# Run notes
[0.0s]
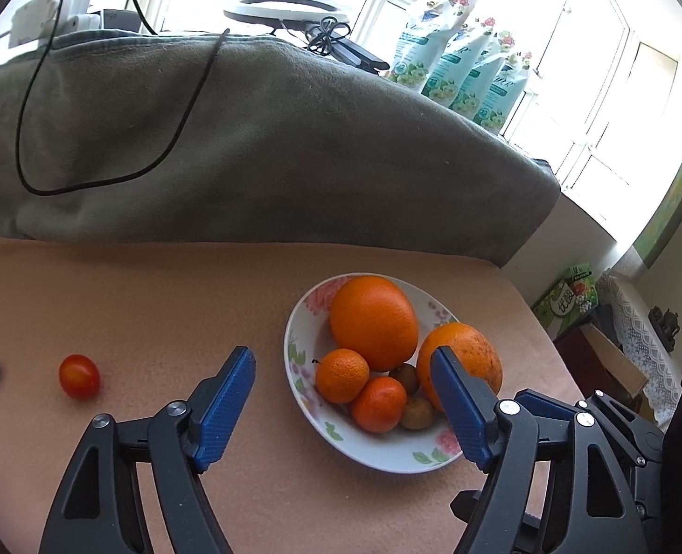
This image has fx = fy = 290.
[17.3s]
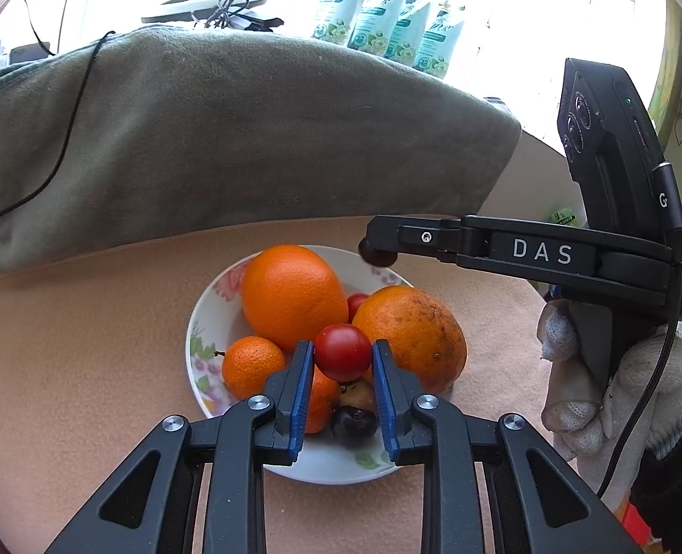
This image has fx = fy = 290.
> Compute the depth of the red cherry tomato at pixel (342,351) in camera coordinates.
The red cherry tomato at pixel (342,351) appears at a camera distance of 11.3 centimeters.
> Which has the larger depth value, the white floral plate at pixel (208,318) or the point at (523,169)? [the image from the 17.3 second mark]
Measured from the camera, the farther of the white floral plate at pixel (208,318) and the point at (523,169) is the point at (523,169).
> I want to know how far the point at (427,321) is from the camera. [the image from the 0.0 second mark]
The camera sees the point at (427,321) at a depth of 27.1 centimeters.
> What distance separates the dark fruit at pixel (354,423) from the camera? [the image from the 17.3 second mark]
From the lens, the dark fruit at pixel (354,423) is about 13.6 centimeters away.
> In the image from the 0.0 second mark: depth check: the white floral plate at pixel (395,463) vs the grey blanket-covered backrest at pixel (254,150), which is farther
As for the white floral plate at pixel (395,463) and the grey blanket-covered backrest at pixel (254,150), the farther away is the grey blanket-covered backrest.
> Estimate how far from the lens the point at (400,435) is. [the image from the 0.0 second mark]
The point at (400,435) has a depth from the camera of 18.4 centimeters.
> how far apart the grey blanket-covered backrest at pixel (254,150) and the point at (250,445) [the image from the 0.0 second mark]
A string stretched from the grey blanket-covered backrest at pixel (254,150) to the point at (250,445) would measure 20.6 centimeters.
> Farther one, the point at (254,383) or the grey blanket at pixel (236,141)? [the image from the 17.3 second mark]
Of the point at (254,383) and the grey blanket at pixel (236,141), the one sitting further away is the grey blanket at pixel (236,141).
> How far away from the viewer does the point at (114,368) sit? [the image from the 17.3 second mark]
The estimated depth of the point at (114,368) from the camera is 14.5 centimeters.
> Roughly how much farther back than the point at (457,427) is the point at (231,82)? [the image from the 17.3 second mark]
The distance from the camera to the point at (231,82) exceeds that to the point at (457,427) by 9.1 centimeters.
